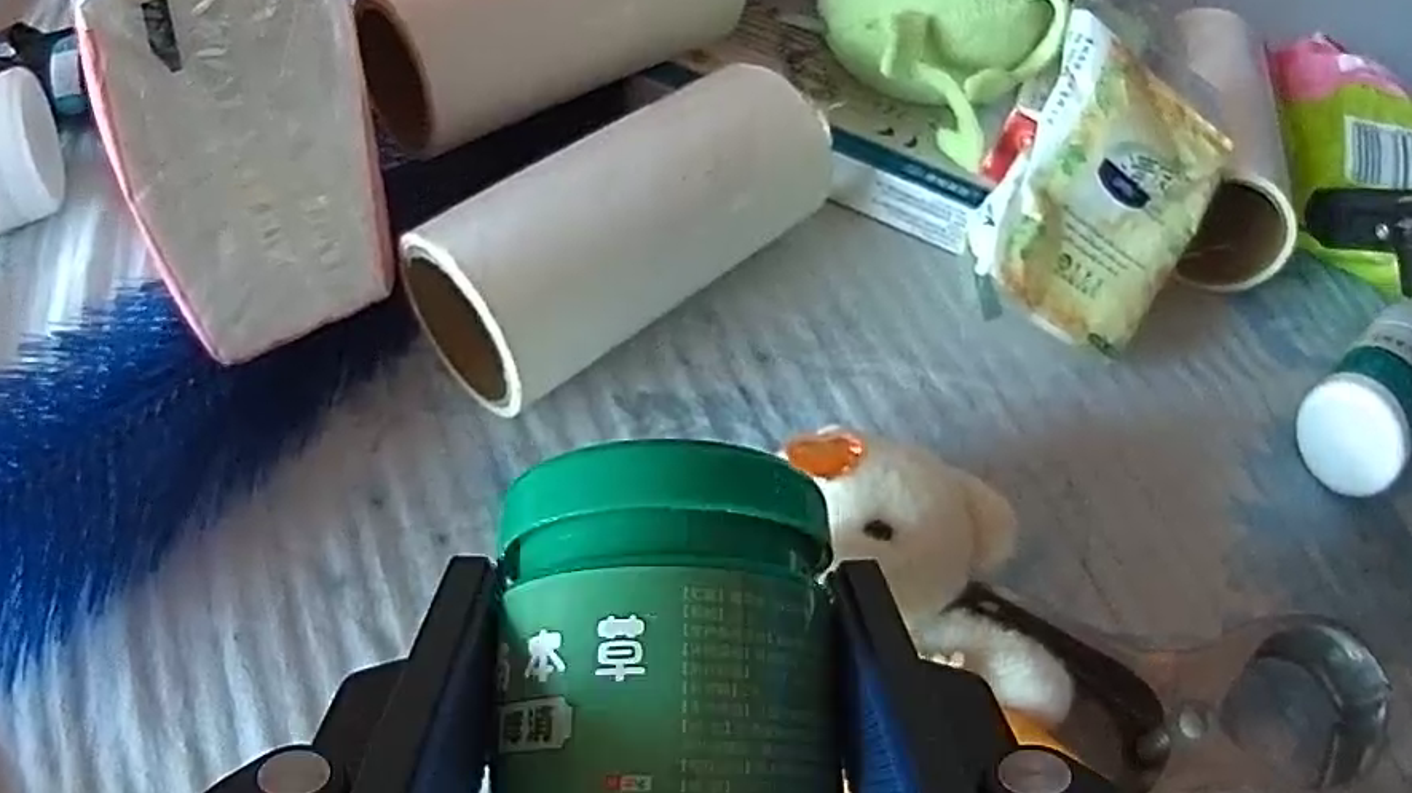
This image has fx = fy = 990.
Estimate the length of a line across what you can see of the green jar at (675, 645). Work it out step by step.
Physical span ≈ 3.7 cm
Endpoints: (500, 645), (835, 645)
Span in the image = 835 - 500 = 335 px
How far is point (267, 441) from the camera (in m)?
0.217
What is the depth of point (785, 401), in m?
0.236
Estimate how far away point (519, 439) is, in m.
0.224
